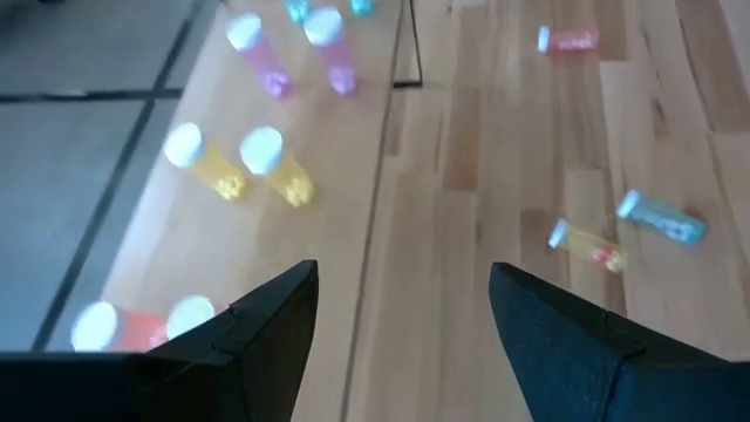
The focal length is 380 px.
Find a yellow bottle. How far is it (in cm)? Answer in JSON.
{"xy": [193, 154], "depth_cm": 23.5}
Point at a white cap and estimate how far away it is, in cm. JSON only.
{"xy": [261, 148], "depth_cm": 22.1}
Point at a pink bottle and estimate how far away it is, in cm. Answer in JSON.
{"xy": [246, 35], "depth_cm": 27.4}
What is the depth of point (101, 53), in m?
2.192
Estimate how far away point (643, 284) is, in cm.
33.7
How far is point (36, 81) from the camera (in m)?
2.218
